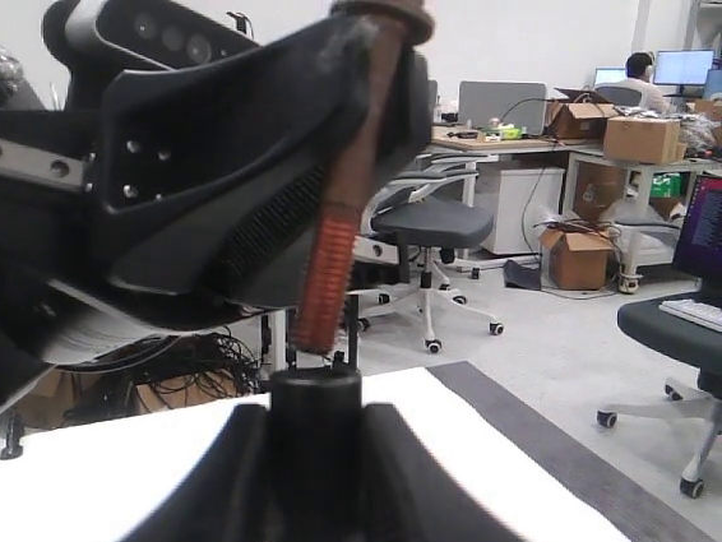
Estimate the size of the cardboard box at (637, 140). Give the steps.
Actual size: about 34.9 cm
Opposite edges: (605, 138), (679, 143)
Size in the image = sqrt((679 - 605)^2 + (143 - 138)^2) = 74 px
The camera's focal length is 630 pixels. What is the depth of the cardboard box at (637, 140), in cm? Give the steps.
Depth = focal length * actual size / size in the image = 630 * 34.9 / 74 = 297.1 cm
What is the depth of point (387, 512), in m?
0.093
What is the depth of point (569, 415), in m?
2.149
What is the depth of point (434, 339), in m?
2.651
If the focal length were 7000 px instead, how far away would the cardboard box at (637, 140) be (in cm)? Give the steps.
Depth = focal length * actual size / size in the image = 7000 * 34.9 / 74 = 3301.4 cm
